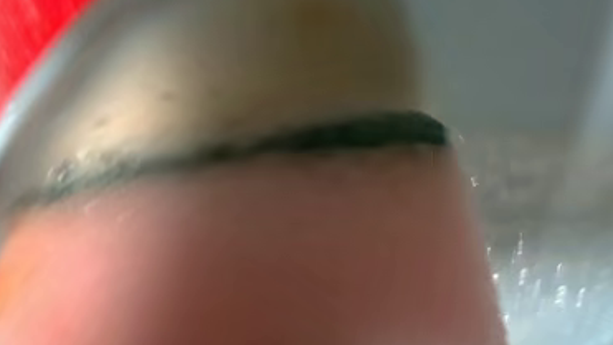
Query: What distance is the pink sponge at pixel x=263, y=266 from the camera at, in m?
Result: 0.079 m
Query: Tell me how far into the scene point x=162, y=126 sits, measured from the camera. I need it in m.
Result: 0.073 m
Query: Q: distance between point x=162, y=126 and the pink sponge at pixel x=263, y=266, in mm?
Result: 25 mm
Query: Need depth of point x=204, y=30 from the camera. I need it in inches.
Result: 2.6 in
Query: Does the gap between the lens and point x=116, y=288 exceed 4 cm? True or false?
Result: True
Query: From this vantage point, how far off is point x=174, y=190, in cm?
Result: 7.7 cm
